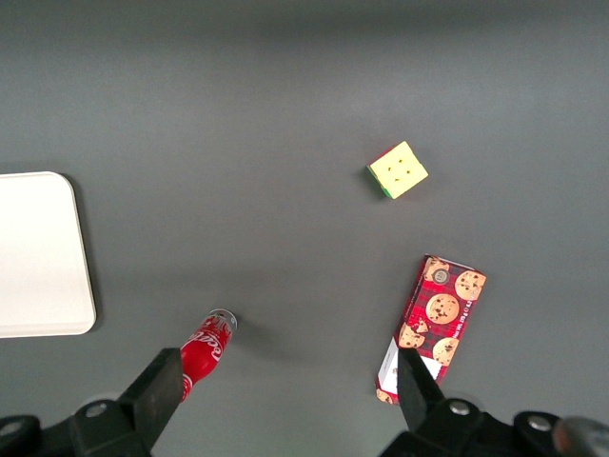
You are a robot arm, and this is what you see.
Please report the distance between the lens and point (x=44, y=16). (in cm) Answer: 52.6
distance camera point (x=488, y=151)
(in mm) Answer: 535
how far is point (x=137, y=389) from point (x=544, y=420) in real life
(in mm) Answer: 111
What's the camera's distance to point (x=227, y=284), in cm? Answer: 58.7
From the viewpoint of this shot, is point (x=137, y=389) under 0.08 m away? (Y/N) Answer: N.
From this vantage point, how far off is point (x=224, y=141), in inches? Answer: 21.5
